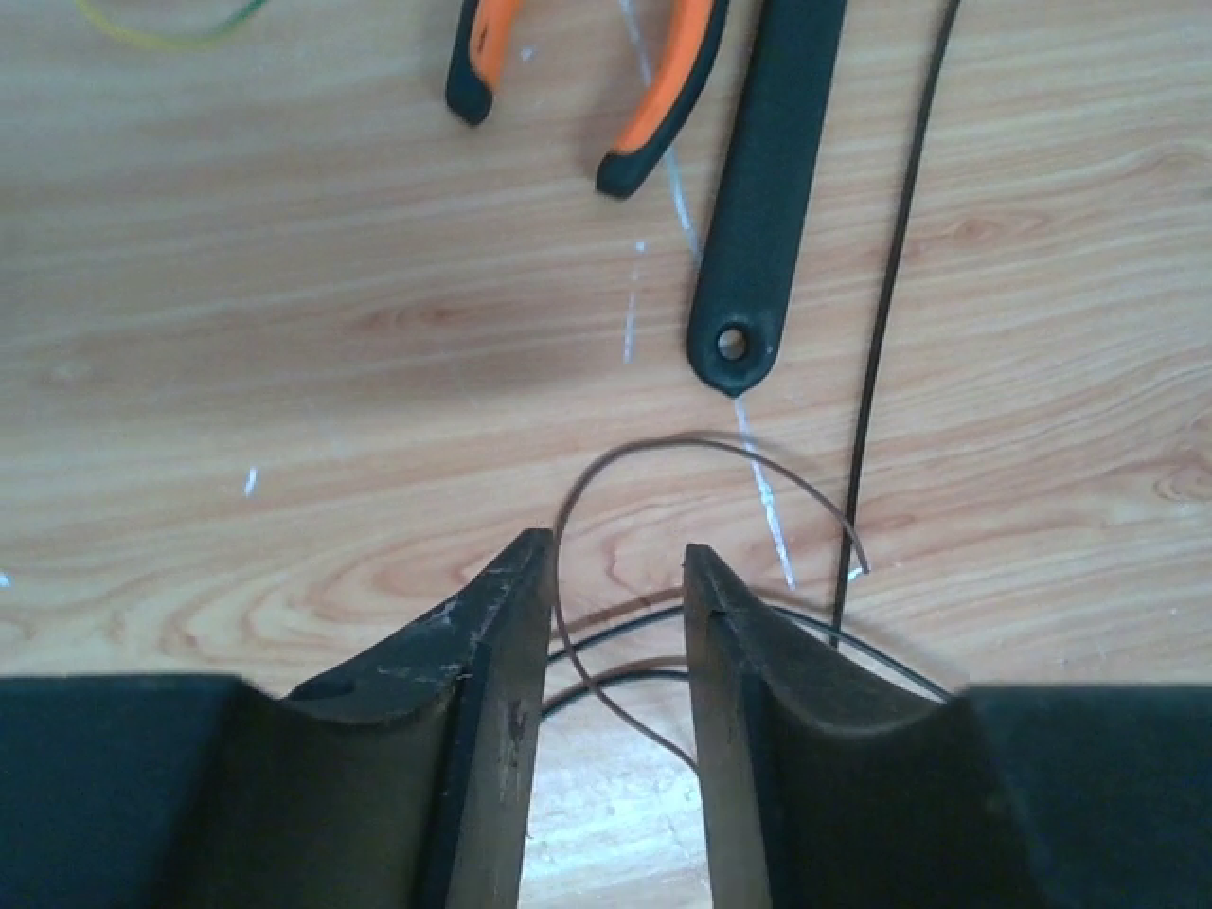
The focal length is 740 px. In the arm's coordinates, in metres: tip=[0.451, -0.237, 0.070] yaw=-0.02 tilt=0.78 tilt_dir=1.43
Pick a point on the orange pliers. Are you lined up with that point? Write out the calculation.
Orange pliers: at (481, 42)
Where the gripper would land if lowered straight down: (594, 511)
Gap right in the picture: about -0.028 m
Gap up in the picture: about 0.108 m
Picture right, in the arm's axes = (cos(yaw), sin(yaw)) = (cos(-0.02), sin(-0.02)) = (1.000, -0.020)
Picture up, in the arm's axes = (-sin(yaw), cos(yaw)) = (0.020, 1.000)
Move = gap right * picture right + gap up * picture up = -0.028 * (1.000, -0.020) + 0.108 * (0.020, 1.000) = (-0.026, 0.109) m
New position = tip + move = (0.451, -0.237) + (-0.026, 0.109) = (0.425, -0.128) m
Distance to move = sqrt((-0.026)^2 + 0.109^2) = 0.112 m
Lined up (within 0.02 m)? 0.112 >= 0.02, so no
